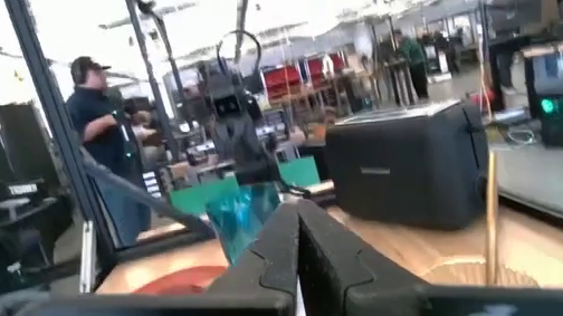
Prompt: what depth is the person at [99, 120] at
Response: It's 2.32 meters away.

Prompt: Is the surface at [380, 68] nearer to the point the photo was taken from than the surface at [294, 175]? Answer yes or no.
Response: No

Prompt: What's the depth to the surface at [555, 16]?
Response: Somewhere near 3.75 meters.

